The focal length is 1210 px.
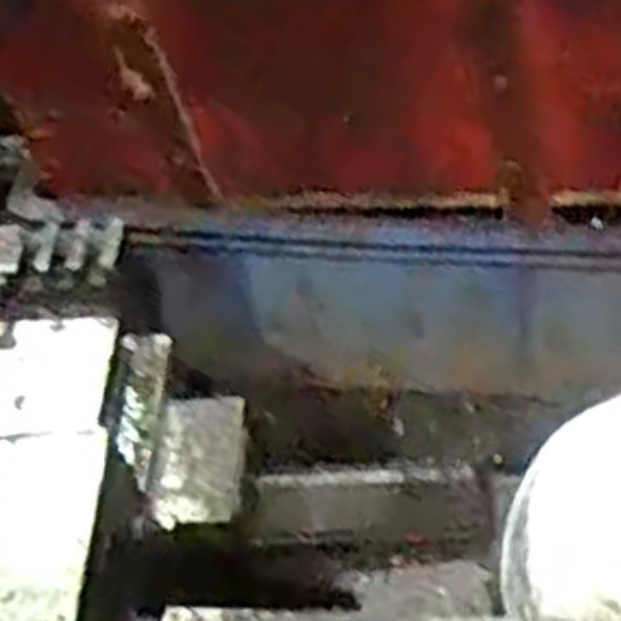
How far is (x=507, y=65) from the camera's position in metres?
0.55

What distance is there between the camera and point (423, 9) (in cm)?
57.8

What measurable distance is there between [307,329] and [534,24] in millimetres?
247

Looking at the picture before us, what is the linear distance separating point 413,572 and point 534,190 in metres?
0.20

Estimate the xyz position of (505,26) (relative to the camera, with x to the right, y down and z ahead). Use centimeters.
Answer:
(8.8, -12.9, 53.7)

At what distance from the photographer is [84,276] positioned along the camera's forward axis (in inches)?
23.25

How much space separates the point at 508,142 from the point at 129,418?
8.86 inches

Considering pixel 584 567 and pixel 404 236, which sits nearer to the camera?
pixel 584 567

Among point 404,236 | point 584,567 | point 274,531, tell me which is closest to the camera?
point 584,567

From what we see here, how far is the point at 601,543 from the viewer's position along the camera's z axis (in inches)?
19.70

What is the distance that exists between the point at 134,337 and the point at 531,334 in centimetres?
23.8

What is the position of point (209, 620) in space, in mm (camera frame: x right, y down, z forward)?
(-39, 120, 482)

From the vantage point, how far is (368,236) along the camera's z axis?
0.65m

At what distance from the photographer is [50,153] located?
2.189ft

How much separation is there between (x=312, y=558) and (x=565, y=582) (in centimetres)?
12.3

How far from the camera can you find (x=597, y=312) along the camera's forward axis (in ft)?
2.27

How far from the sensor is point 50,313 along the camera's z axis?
0.59m

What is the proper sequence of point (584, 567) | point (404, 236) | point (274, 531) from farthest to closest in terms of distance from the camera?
point (404, 236)
point (274, 531)
point (584, 567)

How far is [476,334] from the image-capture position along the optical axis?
692 millimetres

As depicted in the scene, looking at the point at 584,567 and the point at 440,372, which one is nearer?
the point at 584,567

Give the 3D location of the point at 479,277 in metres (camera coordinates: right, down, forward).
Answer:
(0.095, -0.018, 0.675)

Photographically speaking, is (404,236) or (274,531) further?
(404,236)

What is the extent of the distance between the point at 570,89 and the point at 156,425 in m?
0.25
